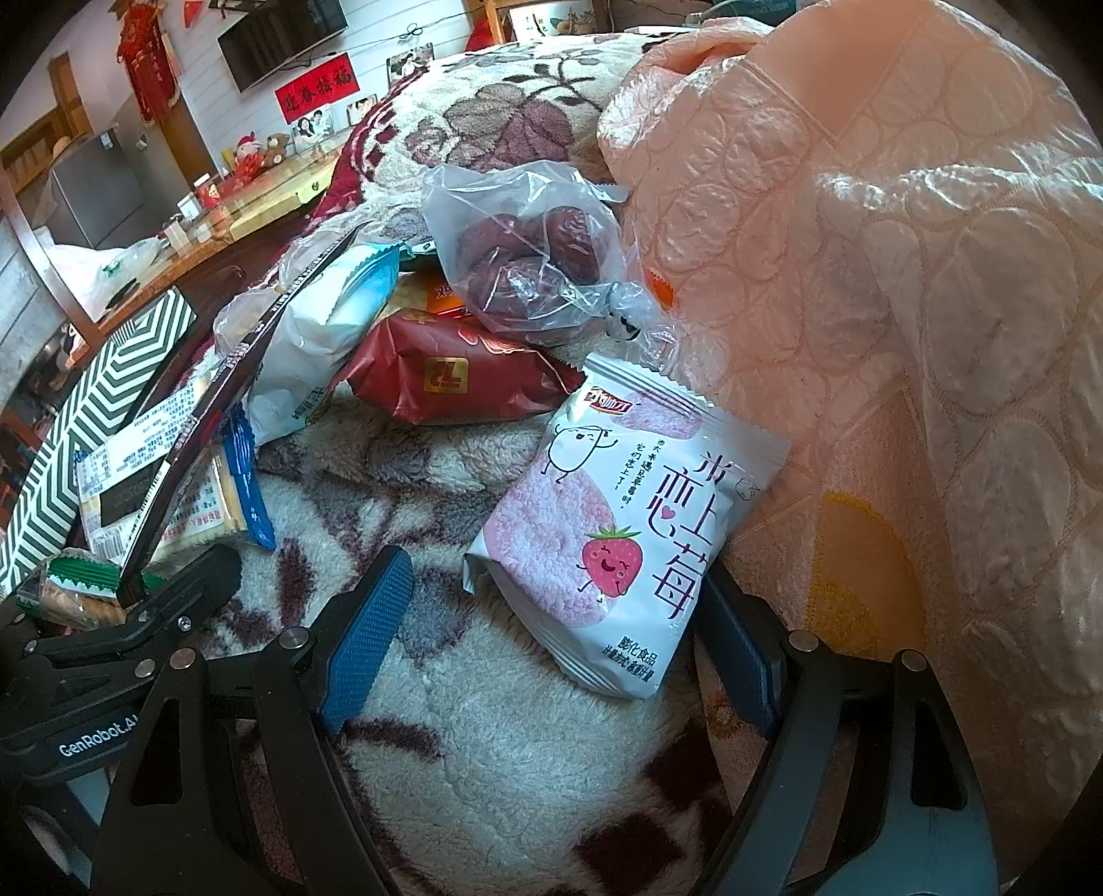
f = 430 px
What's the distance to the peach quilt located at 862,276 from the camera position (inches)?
The depth is 3.2 in.
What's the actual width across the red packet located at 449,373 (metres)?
Looks like 0.027 m.
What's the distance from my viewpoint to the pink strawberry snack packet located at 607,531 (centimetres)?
Approximately 9.4 cm.
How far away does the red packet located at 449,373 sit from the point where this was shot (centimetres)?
The camera is 10.6 cm from the red packet located at 449,373.
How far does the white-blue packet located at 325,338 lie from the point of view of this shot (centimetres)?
The depth is 10.2 cm.
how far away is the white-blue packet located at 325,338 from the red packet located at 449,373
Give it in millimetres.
Close to 37 mm.
